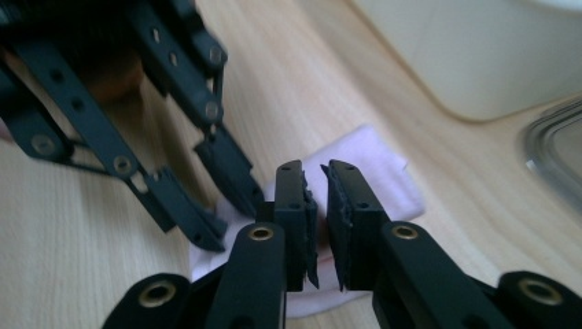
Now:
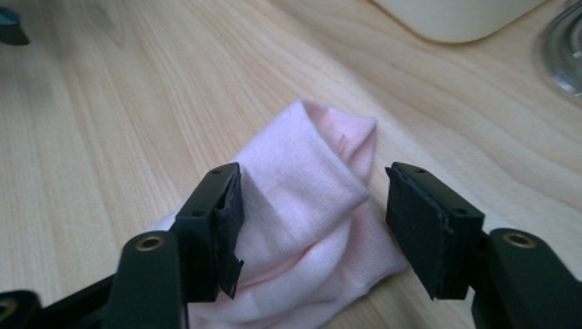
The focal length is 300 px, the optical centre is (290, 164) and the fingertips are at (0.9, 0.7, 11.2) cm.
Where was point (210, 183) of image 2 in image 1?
[287, 179]
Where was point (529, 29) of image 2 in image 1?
[516, 124]
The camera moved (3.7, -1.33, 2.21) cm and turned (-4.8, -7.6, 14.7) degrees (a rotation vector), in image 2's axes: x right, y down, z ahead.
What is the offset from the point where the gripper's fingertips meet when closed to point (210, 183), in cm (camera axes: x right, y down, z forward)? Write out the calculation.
Same point in image 1: (287, 179)
Lens distortion: small
Without the rotation = (287, 179) rotated by (4.8, 7.6, -14.7) degrees = (327, 149)
Parallax in x = 327 - 210 = 117 px
Pixels from centre = 327 - 290 = 37 px
Depth = (focal length * move right - pixels from centre * move ahead) / parallax = (300 * 3.7 - 37 * 2.21) / 117 = (1110 - 81.77) / 117 = 1028.23 / 117 = 8.8 cm
Right of the camera = (x - centre x) * depth / focal length = (210 - 290) * 8.8 / 300 = -2.3 cm
Down from the camera = (y - centre y) * depth / focal length = (183 - 164) * 8.8 / 300 = 0.6 cm
From the fingertips = (right, down, depth) - fingertips = (-2.3, 0.6, 8.8) - (0.9, 0.7, 11.2) = (-3.2, -0.1, -2.4) cm
Would closing now pinch that exact spot? maybe
